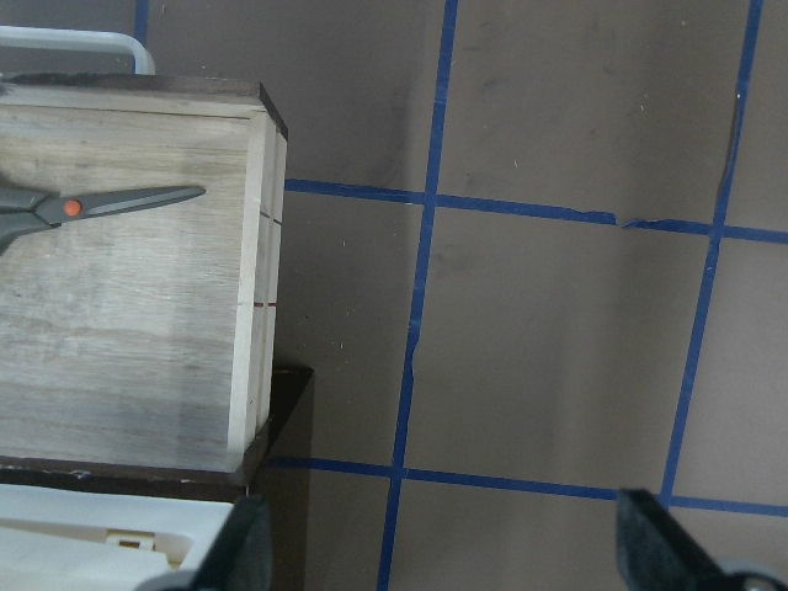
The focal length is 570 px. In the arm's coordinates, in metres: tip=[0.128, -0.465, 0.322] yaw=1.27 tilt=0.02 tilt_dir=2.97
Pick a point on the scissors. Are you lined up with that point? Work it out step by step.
Scissors: at (28, 212)
Going straight down, the gripper lands at: (415, 332)
Gap right in the picture ~ -0.244 m
Gap up in the picture ~ 0.099 m
Picture right, in the arm's axes = (cos(yaw), sin(yaw)) = (cos(1.27), sin(1.27)) = (0.296, 0.955)
Picture up, in the arm's axes = (-sin(yaw), cos(yaw)) = (-0.955, 0.296)
Move = gap right * picture right + gap up * picture up = -0.244 * (0.296, 0.955) + 0.099 * (-0.955, 0.296) = (-0.167, -0.204) m
Goal = tip + move = (0.128, -0.465) + (-0.167, -0.204) = (-0.039, -0.669) m
Length of the move = sqrt((-0.167)**2 + (-0.204)**2) = 0.264 m
Lined up (within 0.02 m)? 0.264 >= 0.02, so no
